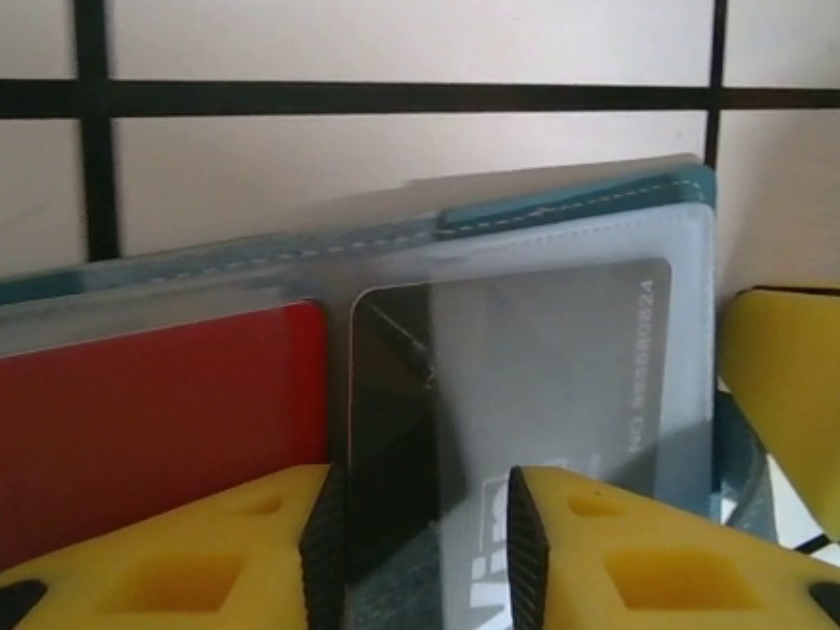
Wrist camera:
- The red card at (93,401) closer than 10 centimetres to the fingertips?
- Yes.
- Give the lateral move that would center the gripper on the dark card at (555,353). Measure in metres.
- Right: 0.018 metres.
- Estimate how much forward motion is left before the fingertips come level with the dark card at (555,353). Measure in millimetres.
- Approx. 20 millimetres.
